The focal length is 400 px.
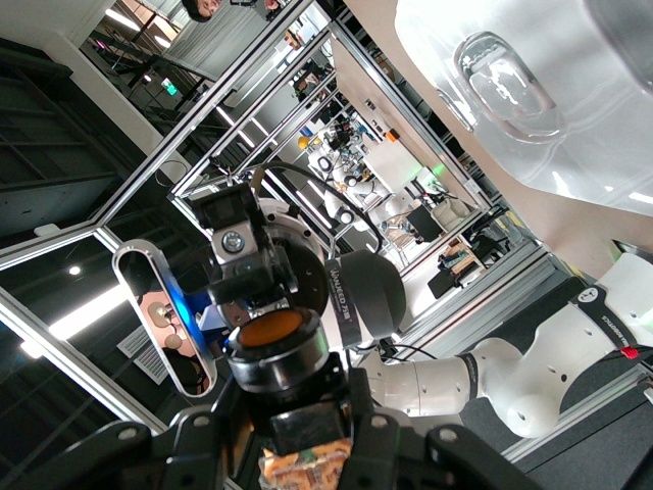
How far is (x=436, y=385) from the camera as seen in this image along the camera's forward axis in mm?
803

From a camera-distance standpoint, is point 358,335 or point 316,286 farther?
point 358,335

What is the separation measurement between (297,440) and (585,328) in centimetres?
77.0

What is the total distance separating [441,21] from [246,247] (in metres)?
0.241

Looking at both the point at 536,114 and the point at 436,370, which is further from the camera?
the point at 436,370

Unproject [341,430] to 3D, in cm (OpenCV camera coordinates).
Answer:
(0.4, 6.3, 13.5)

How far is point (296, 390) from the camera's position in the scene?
0.431ft

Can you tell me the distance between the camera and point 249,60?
1.289 m

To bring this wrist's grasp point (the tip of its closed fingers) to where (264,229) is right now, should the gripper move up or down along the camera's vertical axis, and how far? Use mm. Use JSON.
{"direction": "up", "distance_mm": 69}

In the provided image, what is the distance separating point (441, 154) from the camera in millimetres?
2094

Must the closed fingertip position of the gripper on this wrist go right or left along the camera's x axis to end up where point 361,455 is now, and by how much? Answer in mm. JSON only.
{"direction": "right", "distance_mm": 19}

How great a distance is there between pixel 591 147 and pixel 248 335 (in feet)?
0.790

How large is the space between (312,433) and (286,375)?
0.082 feet

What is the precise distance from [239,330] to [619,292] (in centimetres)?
81.1

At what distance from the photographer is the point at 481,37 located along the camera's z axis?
0.264 meters

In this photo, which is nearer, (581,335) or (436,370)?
(581,335)

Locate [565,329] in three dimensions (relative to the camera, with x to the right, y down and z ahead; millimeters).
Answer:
(448, 156, 741)

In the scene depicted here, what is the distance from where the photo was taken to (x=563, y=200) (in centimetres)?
87.5

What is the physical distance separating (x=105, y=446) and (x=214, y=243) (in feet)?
0.336

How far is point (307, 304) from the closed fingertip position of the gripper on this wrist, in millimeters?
109

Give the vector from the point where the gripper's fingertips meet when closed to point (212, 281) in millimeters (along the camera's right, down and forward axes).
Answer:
(-50, -42, 42)

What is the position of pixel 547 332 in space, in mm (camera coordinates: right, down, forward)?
(424, 166, 762)

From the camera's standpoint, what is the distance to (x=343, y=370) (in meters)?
0.144

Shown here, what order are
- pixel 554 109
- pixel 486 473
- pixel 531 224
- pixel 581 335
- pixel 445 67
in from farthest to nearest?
pixel 531 224 → pixel 581 335 → pixel 445 67 → pixel 554 109 → pixel 486 473

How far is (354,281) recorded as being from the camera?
0.319 m

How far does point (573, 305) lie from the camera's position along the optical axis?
2.509ft

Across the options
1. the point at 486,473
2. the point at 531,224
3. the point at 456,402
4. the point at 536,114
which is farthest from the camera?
the point at 531,224
